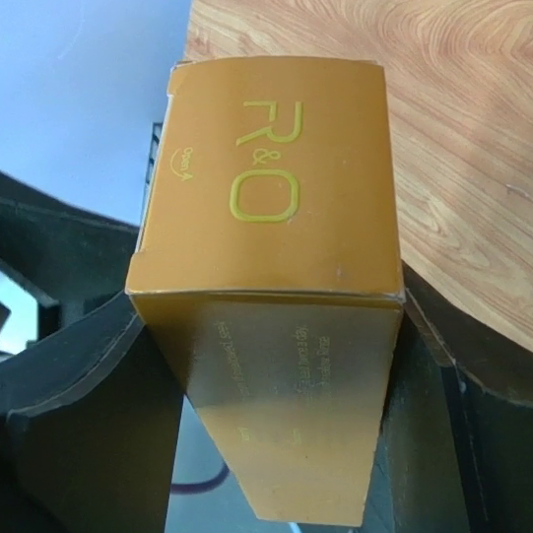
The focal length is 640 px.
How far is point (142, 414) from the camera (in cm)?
9.9
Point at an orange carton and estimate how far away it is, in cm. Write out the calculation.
Location: (263, 284)
Edges: (129, 273), (402, 298)
Apparent size = √((402 - 129)² + (298 - 273)²) = 274 px
Physical size ≈ 4.0 cm
Distance = focal length · physical size / apparent size = 640 · 4.0 / 274 = 9.3 cm
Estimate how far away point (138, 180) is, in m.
0.794
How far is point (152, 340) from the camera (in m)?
0.105
